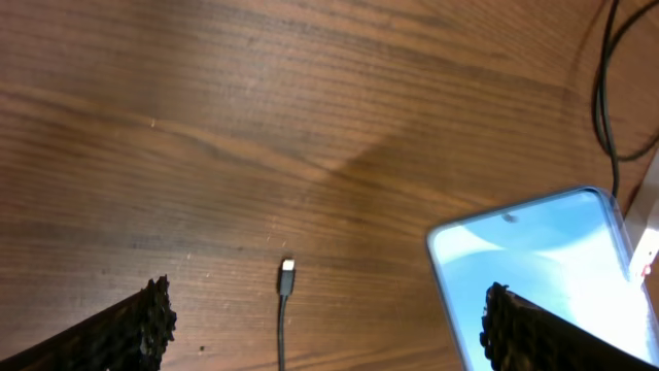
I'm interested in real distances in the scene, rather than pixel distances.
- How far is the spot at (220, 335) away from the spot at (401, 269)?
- About 0.157m.
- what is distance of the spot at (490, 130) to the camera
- About 0.290m.
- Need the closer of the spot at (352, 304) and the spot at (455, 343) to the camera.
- The spot at (352, 304).
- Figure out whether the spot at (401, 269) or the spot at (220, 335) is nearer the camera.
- The spot at (220, 335).
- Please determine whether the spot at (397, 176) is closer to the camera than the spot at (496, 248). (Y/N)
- Y.
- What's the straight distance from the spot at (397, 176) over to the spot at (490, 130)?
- About 0.098m.
